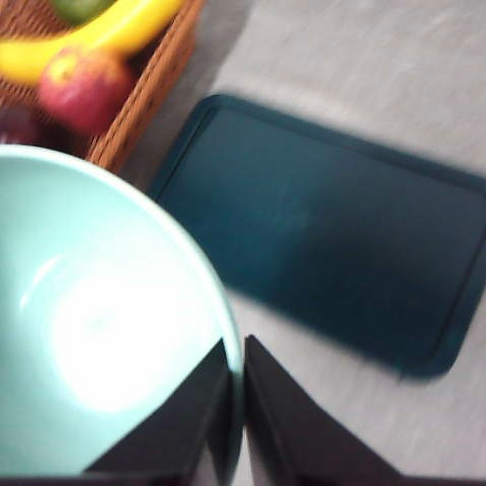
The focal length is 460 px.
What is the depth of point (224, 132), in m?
0.398
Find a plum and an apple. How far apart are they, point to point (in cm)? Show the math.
Plum: pixel (9, 125), depth ≈ 36.5 cm
Apple: pixel (84, 84), depth ≈ 35.6 cm
Difference in the image plane ≈ 6.9 cm
Depth difference = 36.5 − 35.6 = 0.9 cm
Straight-line distance = √(difference in the image plane² + depth difference²) = √(6.9² + 0.9²) = 7.0 cm
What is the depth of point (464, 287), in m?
0.316
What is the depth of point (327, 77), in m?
0.395
